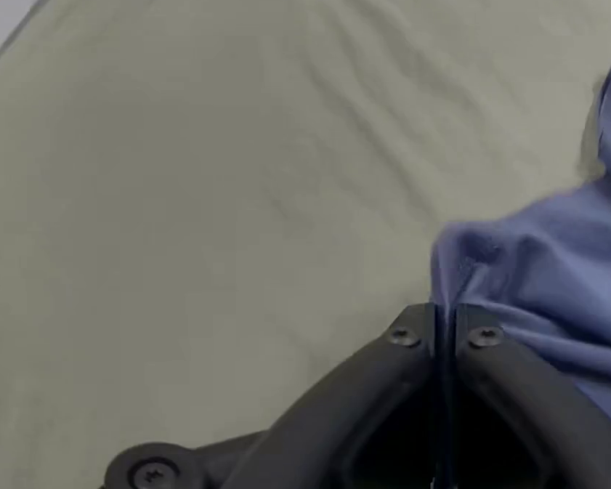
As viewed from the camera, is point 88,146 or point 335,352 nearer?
point 335,352

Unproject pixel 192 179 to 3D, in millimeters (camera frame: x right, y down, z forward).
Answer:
(-85, -44, 302)

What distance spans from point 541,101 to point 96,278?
0.374 m

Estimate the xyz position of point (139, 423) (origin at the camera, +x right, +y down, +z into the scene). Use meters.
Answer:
(-0.103, 0.107, 0.227)

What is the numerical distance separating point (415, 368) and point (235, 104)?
295 mm

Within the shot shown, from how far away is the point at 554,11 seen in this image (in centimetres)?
35.1

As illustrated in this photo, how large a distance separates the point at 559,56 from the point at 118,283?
427 millimetres

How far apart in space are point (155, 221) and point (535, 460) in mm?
273

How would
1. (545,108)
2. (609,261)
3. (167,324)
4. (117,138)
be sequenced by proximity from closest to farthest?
1. (609,261)
2. (167,324)
3. (545,108)
4. (117,138)

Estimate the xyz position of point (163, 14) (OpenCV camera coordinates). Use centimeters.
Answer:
(-18.5, -24.8, 42.7)

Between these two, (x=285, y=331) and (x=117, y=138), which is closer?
(x=285, y=331)

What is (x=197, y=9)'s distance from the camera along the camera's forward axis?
16.59 inches

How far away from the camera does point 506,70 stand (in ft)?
1.026

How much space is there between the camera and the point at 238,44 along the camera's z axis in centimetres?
37.5

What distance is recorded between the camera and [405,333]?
3.80 inches

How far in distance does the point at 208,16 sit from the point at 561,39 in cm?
39.3

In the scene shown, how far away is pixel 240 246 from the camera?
27.1cm

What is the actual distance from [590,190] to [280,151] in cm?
22.7

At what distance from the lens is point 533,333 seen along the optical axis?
0.186 m

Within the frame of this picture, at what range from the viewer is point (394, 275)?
0.804 ft

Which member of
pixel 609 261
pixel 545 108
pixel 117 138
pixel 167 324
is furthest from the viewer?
pixel 117 138

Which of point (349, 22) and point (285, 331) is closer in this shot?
point (285, 331)

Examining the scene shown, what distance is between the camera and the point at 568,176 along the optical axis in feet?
0.827
